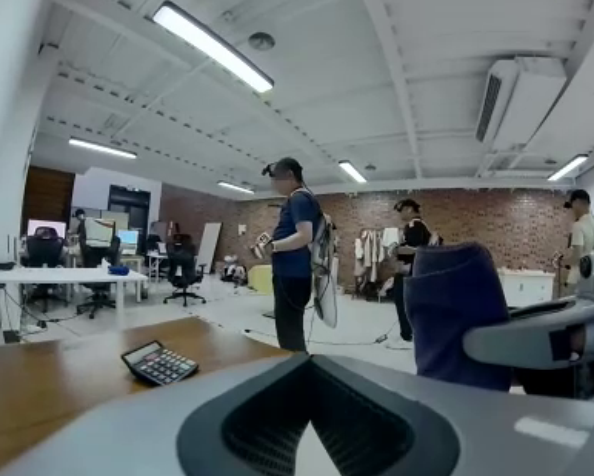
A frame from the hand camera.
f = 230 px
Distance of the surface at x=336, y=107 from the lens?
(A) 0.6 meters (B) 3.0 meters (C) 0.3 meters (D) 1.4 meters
B
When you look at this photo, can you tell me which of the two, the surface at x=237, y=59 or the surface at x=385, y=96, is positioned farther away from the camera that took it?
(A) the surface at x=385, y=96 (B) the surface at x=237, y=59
A
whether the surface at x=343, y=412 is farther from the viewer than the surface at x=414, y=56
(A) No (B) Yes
A
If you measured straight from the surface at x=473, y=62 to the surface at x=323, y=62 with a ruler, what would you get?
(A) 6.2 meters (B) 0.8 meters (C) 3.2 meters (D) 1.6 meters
D
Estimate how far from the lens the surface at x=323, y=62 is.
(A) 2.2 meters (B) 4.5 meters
A
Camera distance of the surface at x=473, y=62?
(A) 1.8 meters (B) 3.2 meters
A
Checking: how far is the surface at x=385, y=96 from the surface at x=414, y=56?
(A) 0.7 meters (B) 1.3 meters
A
